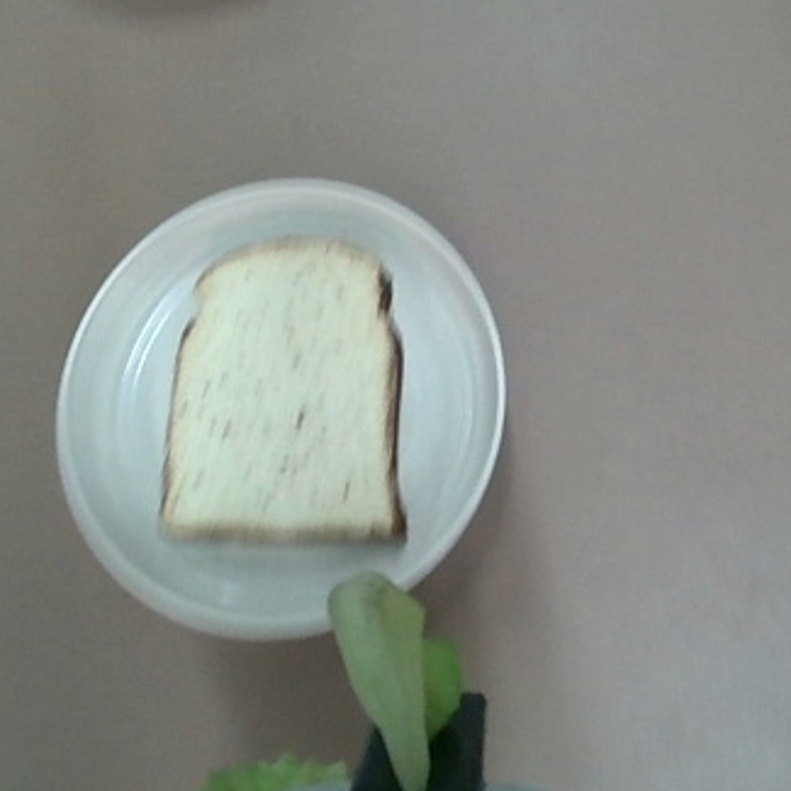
What would you say the width of the beige plate near (x=456, y=444) is?
A. 0.022 m B. 0.198 m C. 0.046 m D. 0.096 m
B. 0.198 m
Could you work out the distance between the crinkled green lettuce leaf near (x=385, y=680) and the toast near (x=290, y=429)?
A. 0.272 m B. 0.141 m
A. 0.272 m
How far is the beige plate near (x=456, y=444) from where the picture was taken?
A. 0.410 m B. 0.209 m C. 0.054 m D. 0.106 m
A. 0.410 m
